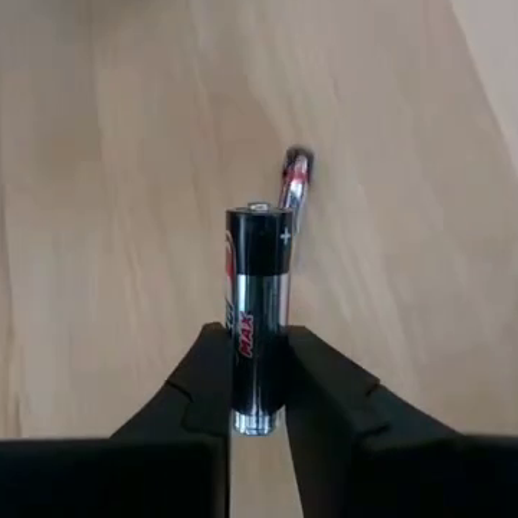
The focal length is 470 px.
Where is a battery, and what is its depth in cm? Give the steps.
Location: (259, 223)
Edge pixels: (259, 203), (259, 435)
Size in the image = 435 - 203 = 232 px
Actual size: about 4.9 cm
Depth = focal length * actual size / size in the image = 470 * 4.9 / 232 = 9.9 cm
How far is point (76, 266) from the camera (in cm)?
18.2
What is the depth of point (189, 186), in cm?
17.8
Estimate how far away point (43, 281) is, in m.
0.18
